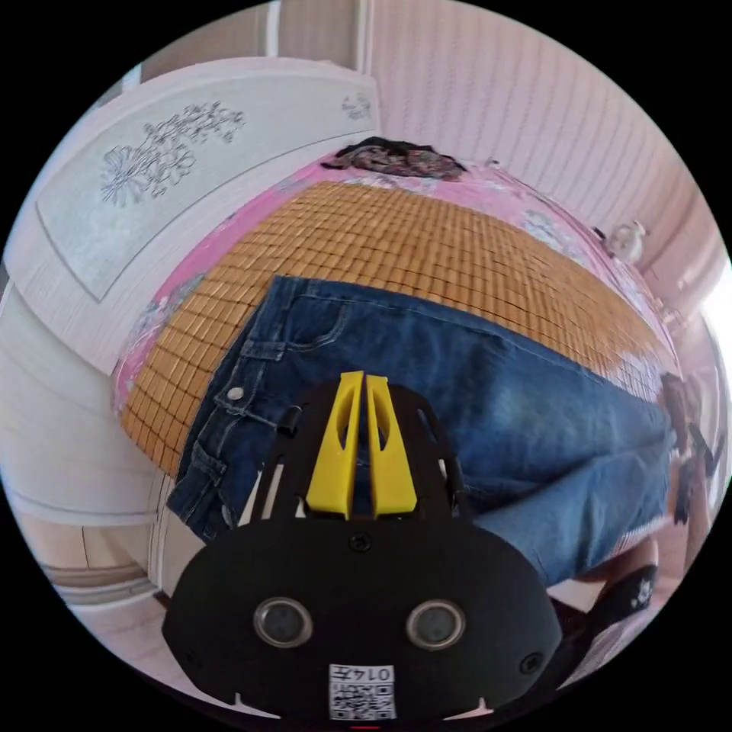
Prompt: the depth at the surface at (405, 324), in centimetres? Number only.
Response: 27.1

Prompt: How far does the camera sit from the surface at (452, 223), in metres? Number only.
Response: 0.408

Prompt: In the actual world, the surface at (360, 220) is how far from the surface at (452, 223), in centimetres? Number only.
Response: 21.6

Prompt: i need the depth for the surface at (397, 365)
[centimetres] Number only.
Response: 24.9

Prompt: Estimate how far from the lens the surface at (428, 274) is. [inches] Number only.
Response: 12.7

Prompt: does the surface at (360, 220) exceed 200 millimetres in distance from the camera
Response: yes

